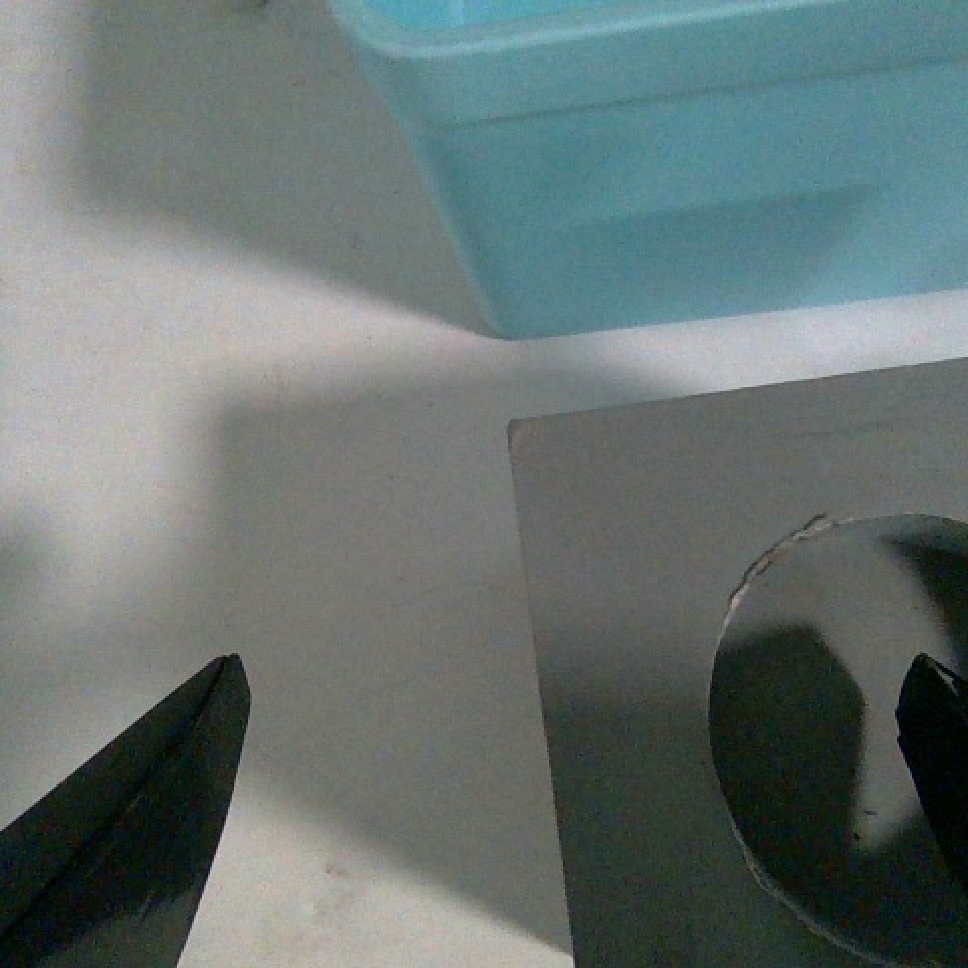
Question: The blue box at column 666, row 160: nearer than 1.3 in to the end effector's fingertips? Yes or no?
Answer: No

